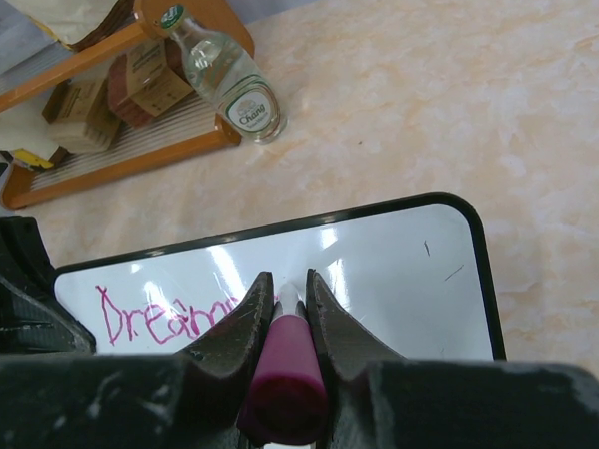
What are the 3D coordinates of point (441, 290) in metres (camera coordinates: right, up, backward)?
(0.070, -0.032, -0.191)

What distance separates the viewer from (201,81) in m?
0.389

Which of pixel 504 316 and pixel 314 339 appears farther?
pixel 504 316

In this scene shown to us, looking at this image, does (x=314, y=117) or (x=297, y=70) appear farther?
(x=297, y=70)

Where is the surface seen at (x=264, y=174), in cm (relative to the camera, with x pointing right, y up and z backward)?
(-3.9, 5.6, -44.9)

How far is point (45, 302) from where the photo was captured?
284 millimetres

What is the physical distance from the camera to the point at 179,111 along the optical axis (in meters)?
0.563

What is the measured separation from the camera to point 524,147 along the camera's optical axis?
316 millimetres

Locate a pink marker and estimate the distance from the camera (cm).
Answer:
(283,369), 7.1 cm

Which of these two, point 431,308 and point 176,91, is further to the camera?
point 176,91

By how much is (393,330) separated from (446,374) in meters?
0.178

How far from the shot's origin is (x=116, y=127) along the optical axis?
0.613 metres

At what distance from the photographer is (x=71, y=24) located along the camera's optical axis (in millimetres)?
408

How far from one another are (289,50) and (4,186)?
22.23 inches

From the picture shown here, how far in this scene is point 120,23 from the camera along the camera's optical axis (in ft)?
1.383

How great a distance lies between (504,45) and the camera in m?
0.365

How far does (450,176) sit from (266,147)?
8.57 inches

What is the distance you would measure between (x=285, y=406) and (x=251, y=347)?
16 mm

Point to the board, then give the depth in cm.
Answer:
[404, 279], 19.7 cm
